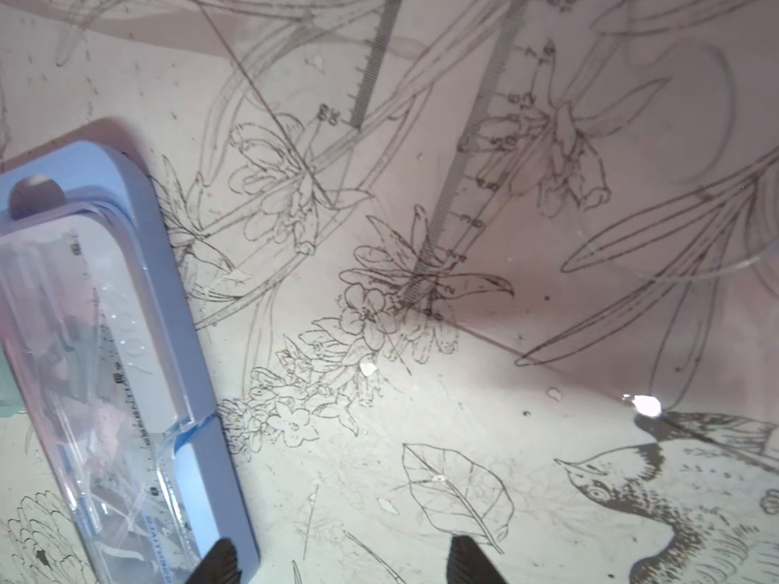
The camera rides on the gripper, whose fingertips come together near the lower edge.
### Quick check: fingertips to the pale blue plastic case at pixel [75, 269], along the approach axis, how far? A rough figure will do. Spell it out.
Nine centimetres

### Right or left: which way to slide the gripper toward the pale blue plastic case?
Left

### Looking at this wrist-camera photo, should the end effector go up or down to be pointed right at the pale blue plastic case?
Up

